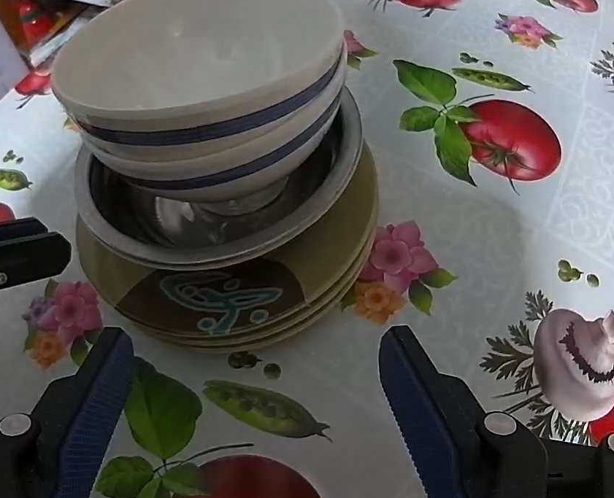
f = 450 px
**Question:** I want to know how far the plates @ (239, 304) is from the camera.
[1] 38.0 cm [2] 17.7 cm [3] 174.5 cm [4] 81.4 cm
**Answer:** 2

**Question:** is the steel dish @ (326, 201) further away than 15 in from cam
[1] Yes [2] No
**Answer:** 2

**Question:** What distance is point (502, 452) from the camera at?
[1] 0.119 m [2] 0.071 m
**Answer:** 2

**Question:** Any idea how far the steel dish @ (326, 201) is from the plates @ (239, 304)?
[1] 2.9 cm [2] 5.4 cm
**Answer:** 2

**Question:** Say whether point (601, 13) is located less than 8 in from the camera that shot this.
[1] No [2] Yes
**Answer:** 1

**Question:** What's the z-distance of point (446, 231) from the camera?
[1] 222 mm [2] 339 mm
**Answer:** 1

